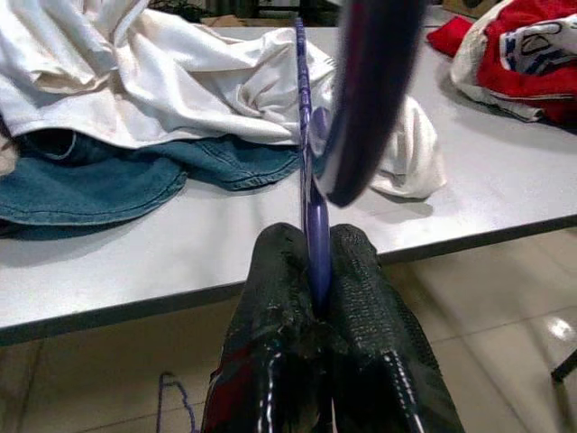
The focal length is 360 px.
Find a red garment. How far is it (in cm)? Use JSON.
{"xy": [445, 40], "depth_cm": 70.2}
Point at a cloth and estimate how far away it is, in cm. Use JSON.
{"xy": [121, 72], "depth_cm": 30.8}
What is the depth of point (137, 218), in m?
0.270
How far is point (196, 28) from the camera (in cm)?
33.8
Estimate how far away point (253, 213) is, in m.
0.286
